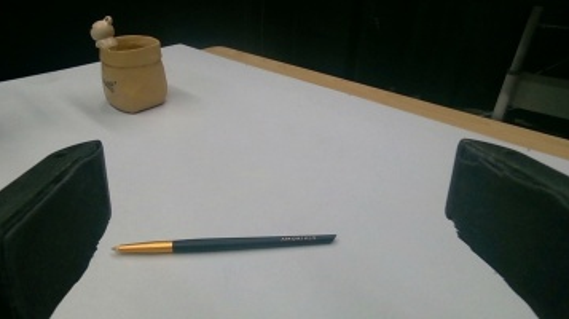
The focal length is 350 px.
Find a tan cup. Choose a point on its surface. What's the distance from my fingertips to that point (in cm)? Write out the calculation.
Where the fingertips would meet: pixel (272, 147), depth ≈ 11.2 cm
Tan cup: pixel (134, 74), depth ≈ 40.0 cm
Forward = object depth - fingertip depth = 40.0 - 11.2 = 28.8 cm
Right of the fingertips ≈ -13.6 cm
Down from the fingertips ≈ -6.8 cm
Straight-line distance = √(forward² + right² + down²) = √(28.8² + (-13.6)² + (-6.8)²) = 32.6 cm
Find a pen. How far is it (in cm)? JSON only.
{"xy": [204, 244], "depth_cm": 22.6}
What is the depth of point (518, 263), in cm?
6.9
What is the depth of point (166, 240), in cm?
23.7
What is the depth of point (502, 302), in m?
0.19
